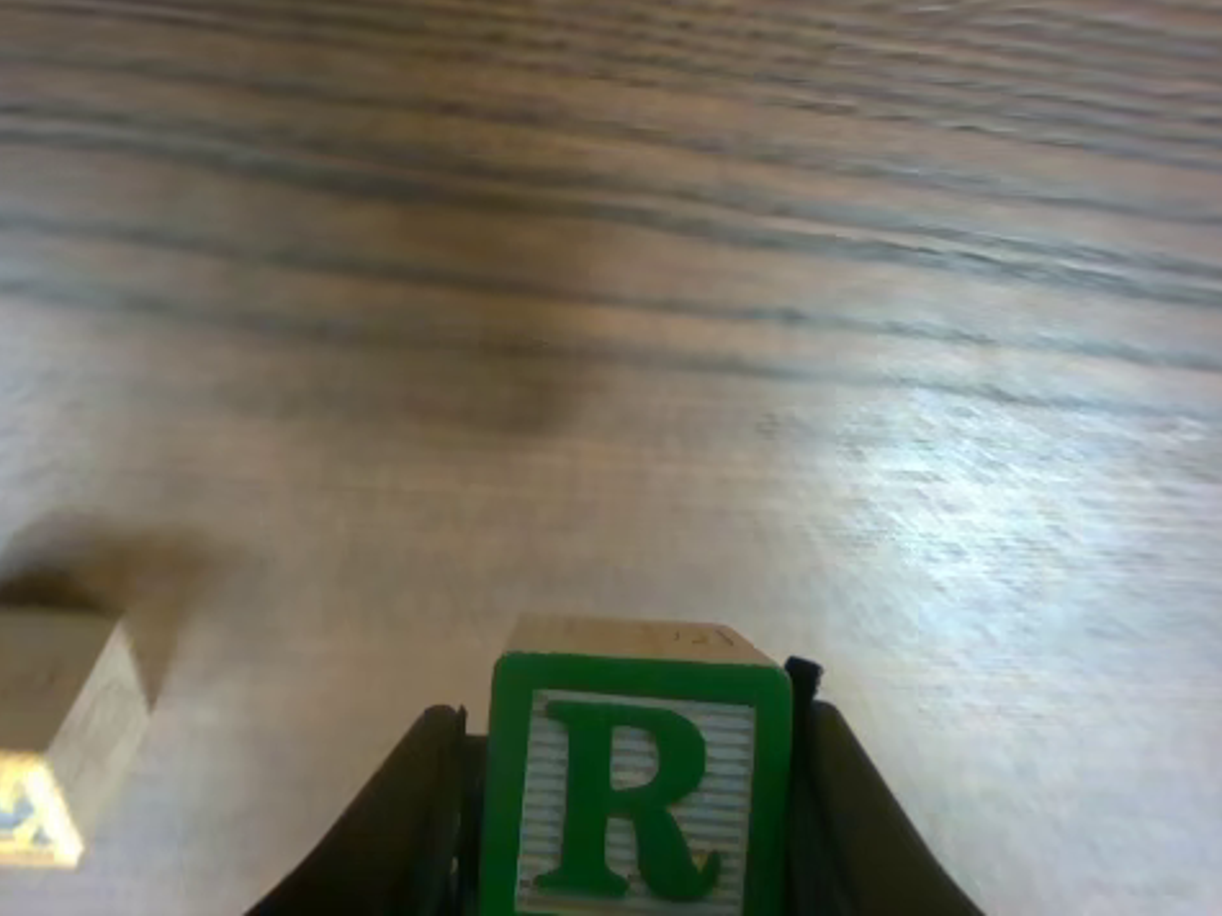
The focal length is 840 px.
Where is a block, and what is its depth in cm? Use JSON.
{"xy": [636, 750], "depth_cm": 7.8}
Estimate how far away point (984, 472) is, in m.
0.131
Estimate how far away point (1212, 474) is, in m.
0.133
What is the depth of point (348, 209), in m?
0.105
